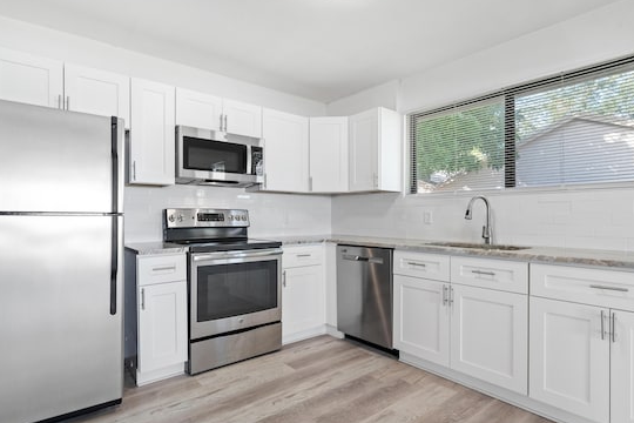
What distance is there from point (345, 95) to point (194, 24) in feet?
6.41

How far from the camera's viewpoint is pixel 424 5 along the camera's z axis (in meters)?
2.29

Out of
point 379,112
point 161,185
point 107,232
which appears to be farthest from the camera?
point 379,112

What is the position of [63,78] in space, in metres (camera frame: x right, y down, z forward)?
(-1.66, -0.87, 2.37)

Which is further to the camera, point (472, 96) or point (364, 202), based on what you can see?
point (364, 202)

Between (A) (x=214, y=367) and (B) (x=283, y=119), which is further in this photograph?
(B) (x=283, y=119)

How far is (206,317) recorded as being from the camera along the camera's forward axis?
2602mm

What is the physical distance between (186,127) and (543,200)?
2.71m

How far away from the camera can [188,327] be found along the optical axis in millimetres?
2543

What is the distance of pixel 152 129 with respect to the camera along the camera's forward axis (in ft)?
9.00

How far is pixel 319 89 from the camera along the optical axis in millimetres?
3882

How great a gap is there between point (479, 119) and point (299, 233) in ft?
6.80

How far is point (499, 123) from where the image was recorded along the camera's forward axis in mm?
2958

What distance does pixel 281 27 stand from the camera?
101 inches

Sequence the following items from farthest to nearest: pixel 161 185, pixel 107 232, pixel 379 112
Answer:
1. pixel 379 112
2. pixel 161 185
3. pixel 107 232

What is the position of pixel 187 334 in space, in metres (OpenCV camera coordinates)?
(-0.92, 0.87, 2.53)

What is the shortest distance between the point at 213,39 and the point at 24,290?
6.76 feet

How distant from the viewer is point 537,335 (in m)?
2.04

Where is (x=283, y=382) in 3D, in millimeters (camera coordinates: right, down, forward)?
(-227, 1157, 2437)

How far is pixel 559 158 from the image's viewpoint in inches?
102

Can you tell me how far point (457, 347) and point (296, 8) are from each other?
2.44m

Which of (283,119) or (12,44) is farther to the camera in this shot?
(283,119)

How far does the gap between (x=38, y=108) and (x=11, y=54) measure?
74 cm
